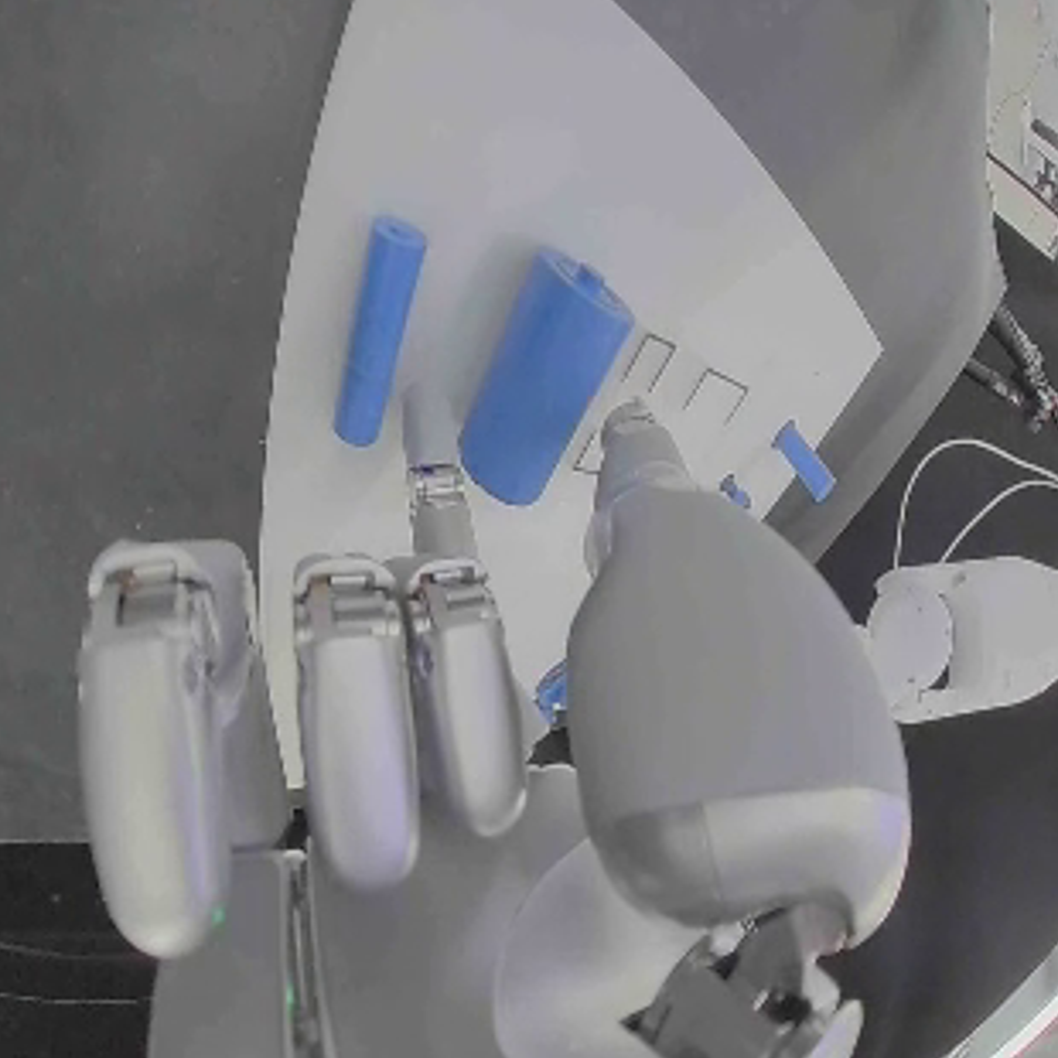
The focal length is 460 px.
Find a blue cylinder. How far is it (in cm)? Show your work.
Location: (561, 336)
Endpoints: (496, 359), (588, 404)
Size in the image = √((588 - 496)² + (404 - 359)²) = 102 px
Actual size ≈ 2.9 cm
Depth = focal length × actual size / size in the image = 460 × 2.9 / 102 = 13.1 cm
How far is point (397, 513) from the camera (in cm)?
17.2
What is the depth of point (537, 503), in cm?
21.3
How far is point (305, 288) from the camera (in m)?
0.106
